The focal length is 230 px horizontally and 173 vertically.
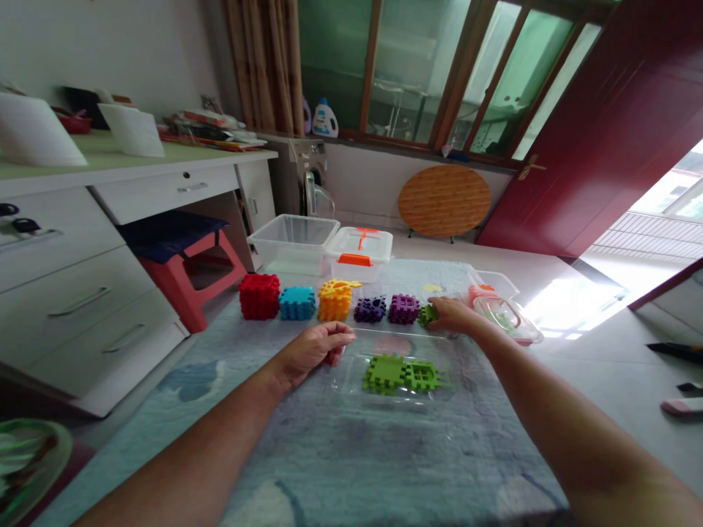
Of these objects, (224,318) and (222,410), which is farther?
(224,318)

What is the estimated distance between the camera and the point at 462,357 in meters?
0.386

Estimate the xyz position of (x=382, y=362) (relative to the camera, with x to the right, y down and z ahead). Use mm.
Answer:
(49, 204, 355)

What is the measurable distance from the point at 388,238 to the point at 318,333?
0.368 meters

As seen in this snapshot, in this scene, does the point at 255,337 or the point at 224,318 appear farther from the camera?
the point at 224,318

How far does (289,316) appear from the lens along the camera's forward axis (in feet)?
1.492

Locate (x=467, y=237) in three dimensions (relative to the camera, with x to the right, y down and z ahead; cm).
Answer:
(116.2, -35.1, 210.6)

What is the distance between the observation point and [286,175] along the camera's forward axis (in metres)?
1.353

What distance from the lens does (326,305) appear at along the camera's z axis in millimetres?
434

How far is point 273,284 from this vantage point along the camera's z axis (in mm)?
429

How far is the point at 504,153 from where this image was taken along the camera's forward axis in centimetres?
177.2

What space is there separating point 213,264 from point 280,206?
571 mm

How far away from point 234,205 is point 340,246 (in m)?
0.791

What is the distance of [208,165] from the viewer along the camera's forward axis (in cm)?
83.8

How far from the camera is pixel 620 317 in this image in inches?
53.73

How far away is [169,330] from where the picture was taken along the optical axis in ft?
3.081

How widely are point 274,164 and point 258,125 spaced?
762mm

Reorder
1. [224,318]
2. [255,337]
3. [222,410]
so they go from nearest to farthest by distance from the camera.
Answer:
[222,410] < [255,337] < [224,318]

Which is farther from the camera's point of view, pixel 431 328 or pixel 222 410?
pixel 431 328

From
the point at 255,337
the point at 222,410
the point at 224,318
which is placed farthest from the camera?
the point at 224,318

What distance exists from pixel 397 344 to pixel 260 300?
25.9cm

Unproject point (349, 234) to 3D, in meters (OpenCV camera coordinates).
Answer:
(-0.002, -0.102, 0.624)

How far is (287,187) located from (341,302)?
1.242 metres
